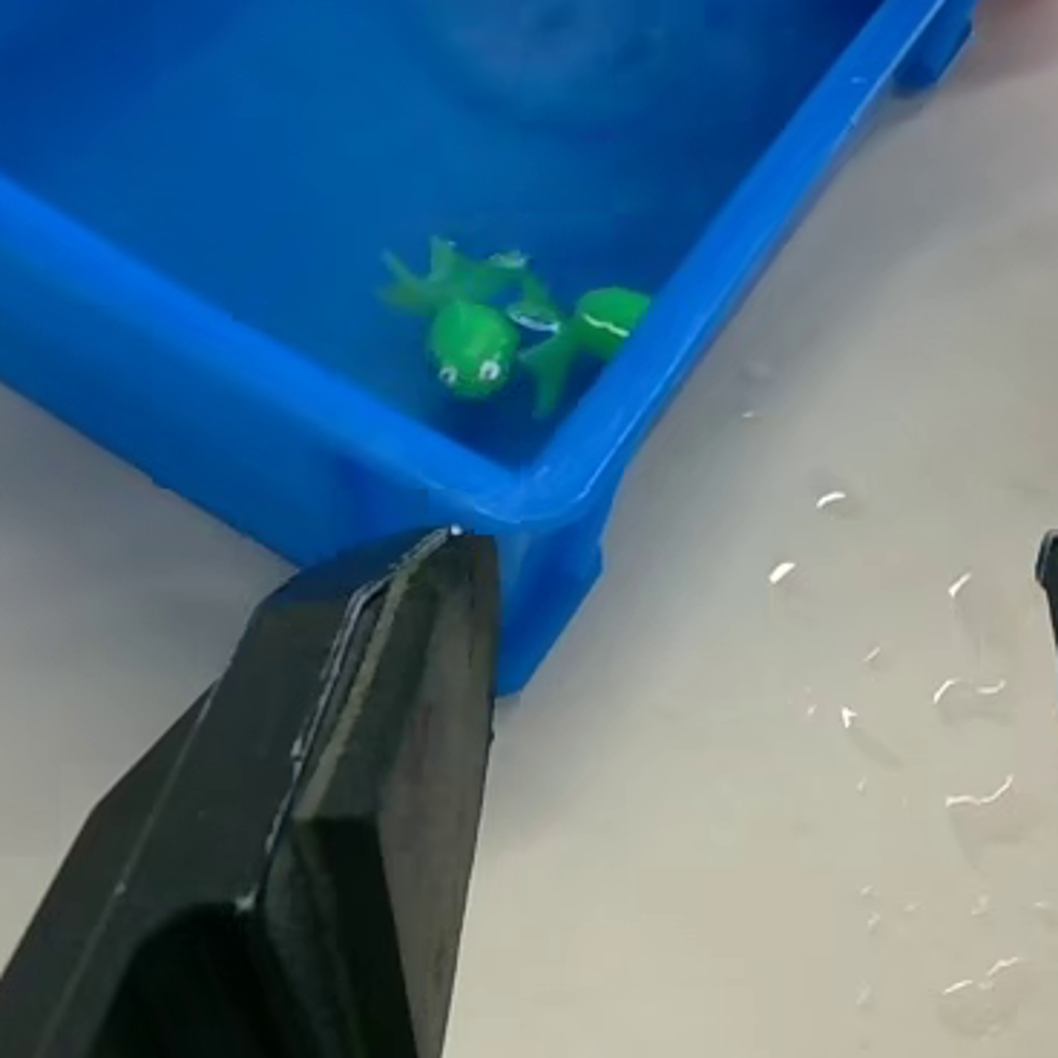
the fish seen at (501, 326) width estimate (cm)	1.6
distance from camera to the fish seen at (501, 326) (cm)	20.2
